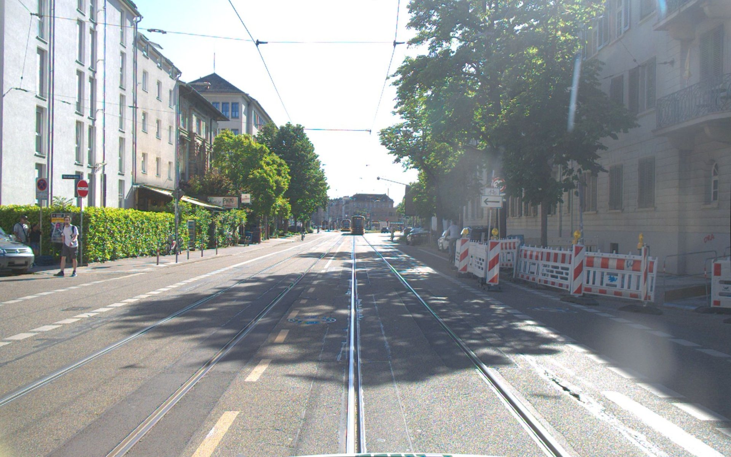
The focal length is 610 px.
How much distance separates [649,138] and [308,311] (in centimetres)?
1611

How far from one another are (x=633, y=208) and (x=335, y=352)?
18.8m

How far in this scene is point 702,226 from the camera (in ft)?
62.1

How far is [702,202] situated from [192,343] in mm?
16828

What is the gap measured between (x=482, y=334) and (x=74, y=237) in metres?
14.8

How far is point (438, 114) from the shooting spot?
24269 millimetres

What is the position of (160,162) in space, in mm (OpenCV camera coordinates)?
(-16821, -4717, 48918)

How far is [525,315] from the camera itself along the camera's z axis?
10.8 metres

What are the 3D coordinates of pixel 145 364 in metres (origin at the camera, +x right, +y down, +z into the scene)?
(-2.49, 1.46, 6.76)

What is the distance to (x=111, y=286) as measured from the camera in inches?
602

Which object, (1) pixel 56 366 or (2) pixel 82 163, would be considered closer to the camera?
(1) pixel 56 366

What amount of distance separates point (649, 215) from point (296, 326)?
1682 cm

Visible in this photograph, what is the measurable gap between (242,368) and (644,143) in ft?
64.6

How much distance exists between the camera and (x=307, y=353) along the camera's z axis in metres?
7.37

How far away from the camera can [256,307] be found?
1145 centimetres

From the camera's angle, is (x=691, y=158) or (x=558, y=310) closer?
(x=558, y=310)

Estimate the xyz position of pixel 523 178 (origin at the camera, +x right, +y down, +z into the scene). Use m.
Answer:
(5.11, -1.50, 20.65)

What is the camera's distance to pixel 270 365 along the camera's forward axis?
22.5ft

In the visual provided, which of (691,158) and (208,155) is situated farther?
(208,155)

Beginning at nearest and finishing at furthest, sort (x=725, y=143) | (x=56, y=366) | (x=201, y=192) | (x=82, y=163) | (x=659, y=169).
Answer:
(x=56, y=366) → (x=725, y=143) → (x=659, y=169) → (x=82, y=163) → (x=201, y=192)

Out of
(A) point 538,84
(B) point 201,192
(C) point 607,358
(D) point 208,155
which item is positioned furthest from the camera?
(D) point 208,155

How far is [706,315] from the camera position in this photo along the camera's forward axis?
11.9 m

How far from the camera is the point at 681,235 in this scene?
778 inches
